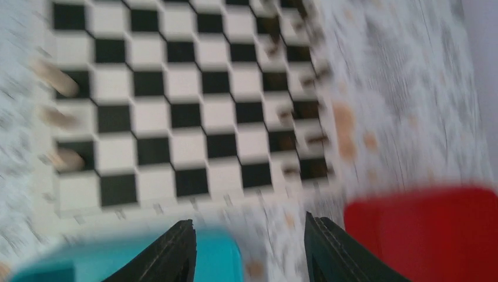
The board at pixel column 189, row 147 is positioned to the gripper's left.
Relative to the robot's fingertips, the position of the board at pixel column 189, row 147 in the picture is higher.
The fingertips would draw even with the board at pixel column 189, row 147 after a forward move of 18 centimeters.
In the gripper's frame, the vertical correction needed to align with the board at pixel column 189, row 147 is 5 centimeters down.
